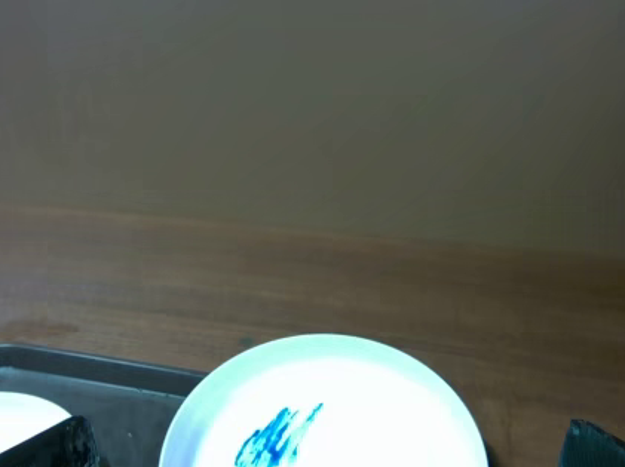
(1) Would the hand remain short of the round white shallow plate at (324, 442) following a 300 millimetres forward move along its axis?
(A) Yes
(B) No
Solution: B
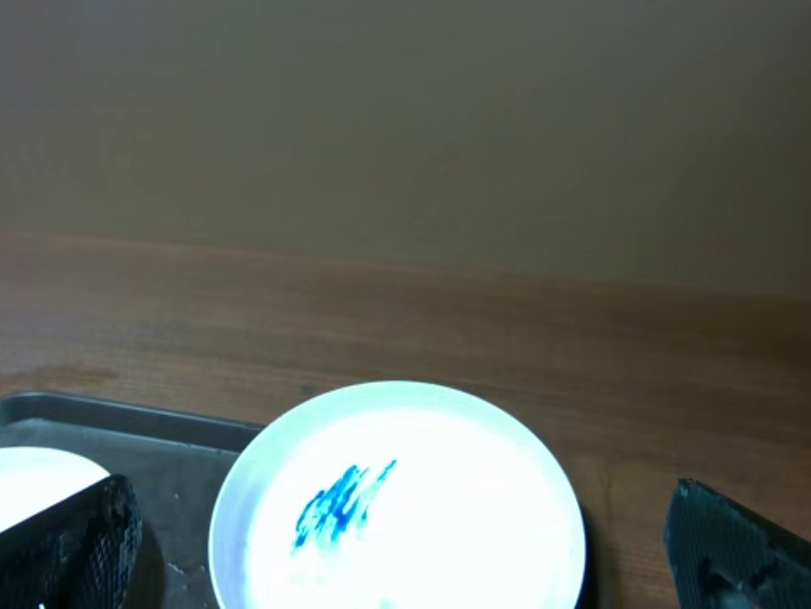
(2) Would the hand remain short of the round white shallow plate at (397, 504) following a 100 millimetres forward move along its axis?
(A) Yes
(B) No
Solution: A
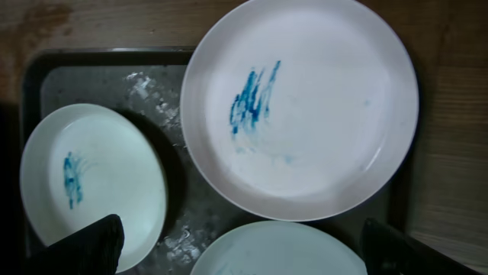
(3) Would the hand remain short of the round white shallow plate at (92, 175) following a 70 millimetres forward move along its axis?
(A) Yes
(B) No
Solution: A
